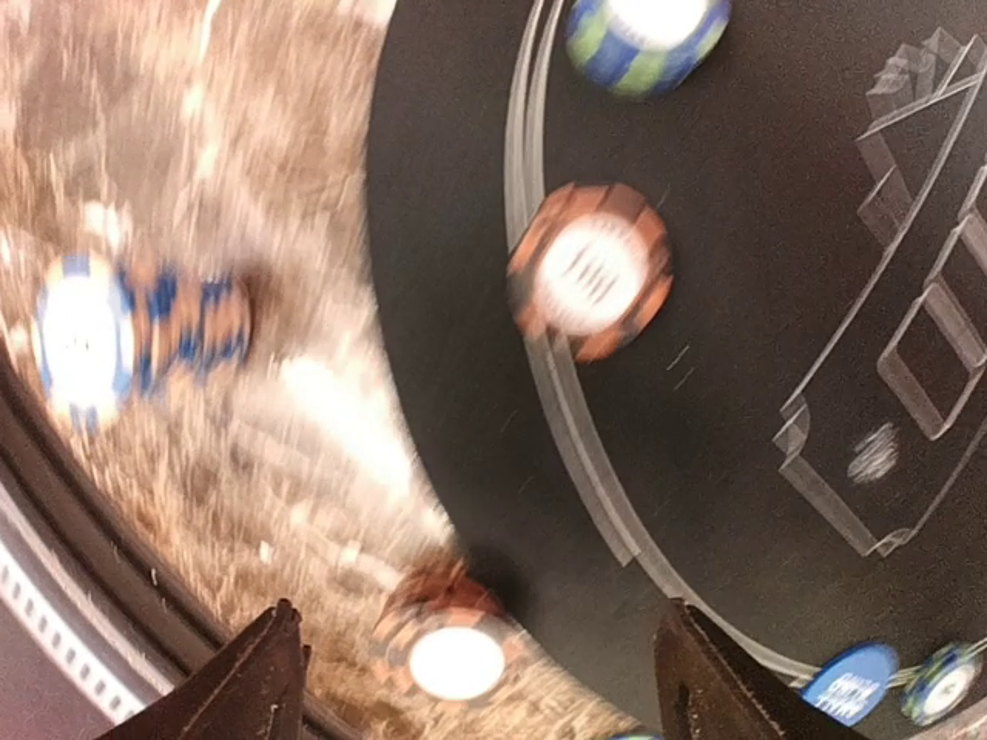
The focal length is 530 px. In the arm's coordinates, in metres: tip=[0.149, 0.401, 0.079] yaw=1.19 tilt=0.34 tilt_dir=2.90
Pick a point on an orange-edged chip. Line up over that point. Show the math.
Orange-edged chip: pixel (591, 262)
Where the gripper would land: (492, 519)
Offset right in the image ≈ 0.026 m
Offset up in the image ≈ 0.075 m
Image right, in the arm's axes = (cos(yaw), sin(yaw)) = (cos(1.19), sin(1.19)) = (0.372, 0.928)
Image up, in the arm's axes = (-sin(yaw), cos(yaw)) = (-0.928, 0.372)
Move = offset right × image right + offset up × image up = 0.026 × (0.372, 0.928) + 0.075 × (-0.928, 0.372) = (-0.060, 0.052) m
New position = tip + move = (0.149, 0.401) + (-0.060, 0.052) = (0.089, 0.453) m
Length of the move = √((-0.060)² + 0.052²) = 0.079 m
Lined up to begin with (within 0.02 m)? 0.079 ≥ 0.02, so no
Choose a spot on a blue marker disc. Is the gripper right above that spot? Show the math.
Blue marker disc: pixel (852, 682)
Where the gripper would land: (492, 519)
Offset right in the image ≈ 0.148 m
Offset up in the image ≈ -0.082 m
Image right, in the arm's axes = (cos(yaw), sin(yaw)) = (cos(1.19), sin(1.19)) = (0.372, 0.928)
Image up, in the arm's axes = (-sin(yaw), cos(yaw)) = (-0.928, 0.372)
Move = offset right × image right + offset up × image up = 0.148 × (0.372, 0.928) + (-0.082) × (-0.928, 0.372) = (0.131, 0.107) m
New position = tip + move = (0.149, 0.401) + (0.131, 0.107) = (0.280, 0.508) m
Length of the move = √(0.131² + 0.107²) = 0.169 m
Lined up (within 0.02 m)? 0.169 ≥ 0.02, so no
